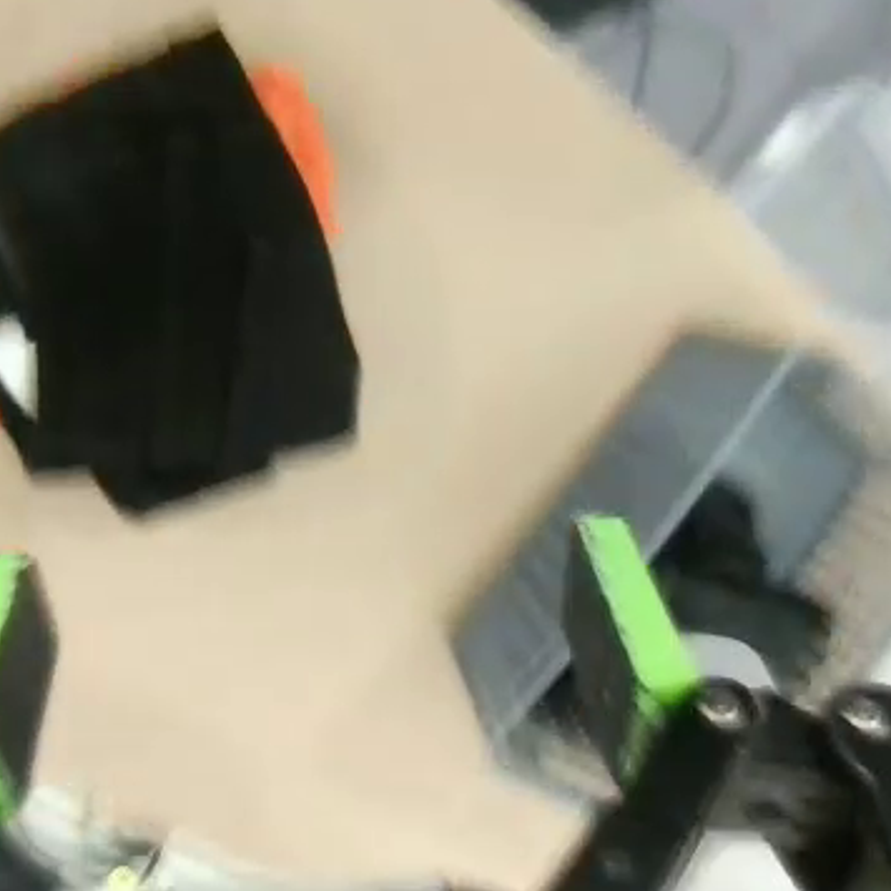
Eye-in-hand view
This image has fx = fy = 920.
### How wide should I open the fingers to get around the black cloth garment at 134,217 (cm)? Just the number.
14.1

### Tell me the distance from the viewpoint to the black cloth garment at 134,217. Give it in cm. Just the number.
37.9

